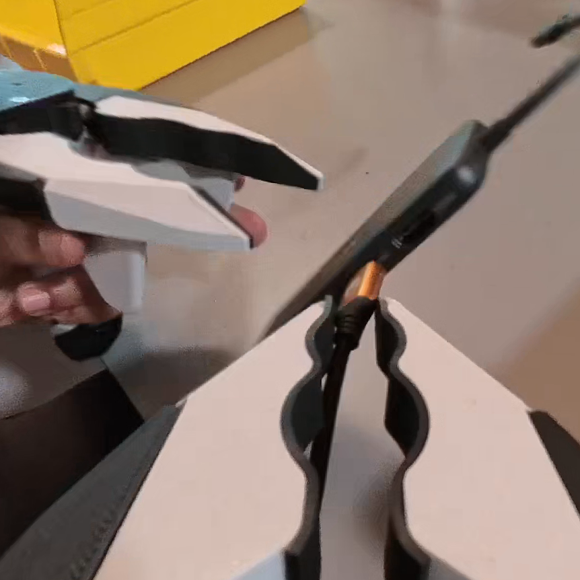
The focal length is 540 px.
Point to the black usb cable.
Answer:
[325,430]

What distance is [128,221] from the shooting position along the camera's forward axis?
18.1cm

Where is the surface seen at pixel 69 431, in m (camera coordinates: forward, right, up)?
(0.383, -0.146, -0.101)

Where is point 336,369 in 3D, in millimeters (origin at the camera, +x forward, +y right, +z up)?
(158, 15, -25)

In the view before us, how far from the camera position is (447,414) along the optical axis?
0.290 ft

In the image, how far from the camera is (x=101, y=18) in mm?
510

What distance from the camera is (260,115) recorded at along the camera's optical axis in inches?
18.76

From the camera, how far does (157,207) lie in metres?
0.179

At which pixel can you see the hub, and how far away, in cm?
[410,216], 14.5 cm

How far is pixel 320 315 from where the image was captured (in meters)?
0.123

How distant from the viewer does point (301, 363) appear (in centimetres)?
10.5

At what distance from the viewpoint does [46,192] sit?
0.602ft
